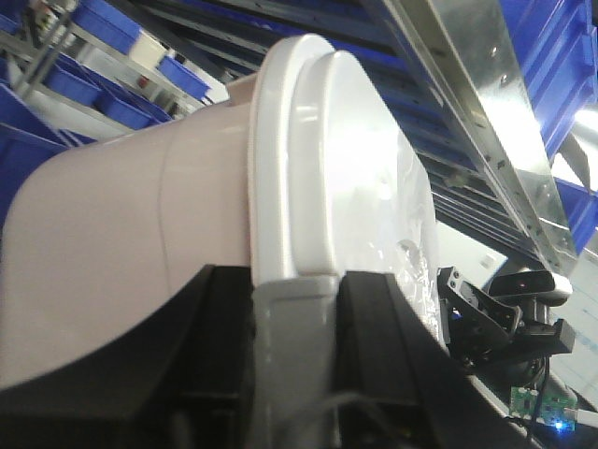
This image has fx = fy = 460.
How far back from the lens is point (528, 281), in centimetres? Around 43.1 centimetres.
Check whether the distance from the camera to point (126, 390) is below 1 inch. No
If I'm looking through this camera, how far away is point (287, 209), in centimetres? 11.3 centimetres or so.
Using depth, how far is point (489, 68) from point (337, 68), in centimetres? ~45.1 centimetres
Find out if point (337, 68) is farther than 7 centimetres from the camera Yes
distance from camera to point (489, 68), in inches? The camera is 20.4 inches from point (489, 68).
